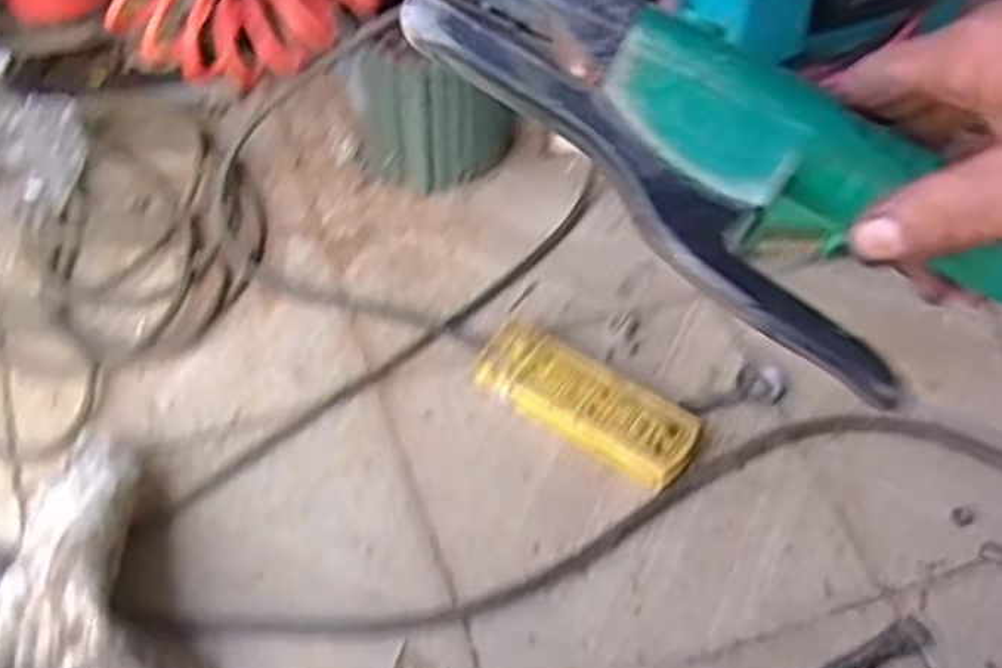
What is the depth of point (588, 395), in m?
0.823
